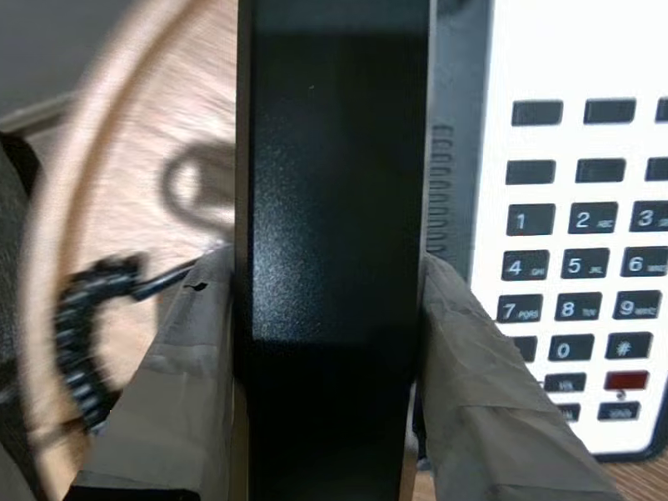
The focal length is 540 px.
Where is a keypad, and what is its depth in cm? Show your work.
Pixel: (593, 215)
Edge pixels: (570, 218), (615, 218)
Size in the image = 615 - 570 = 45 px
Actual size: about 1.6 cm
Distance from the camera = focal length * actual size / size in the image = 540 * 1.6 / 45 = 19.2 cm
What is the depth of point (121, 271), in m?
0.23
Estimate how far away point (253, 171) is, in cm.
10.9
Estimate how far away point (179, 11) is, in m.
0.21
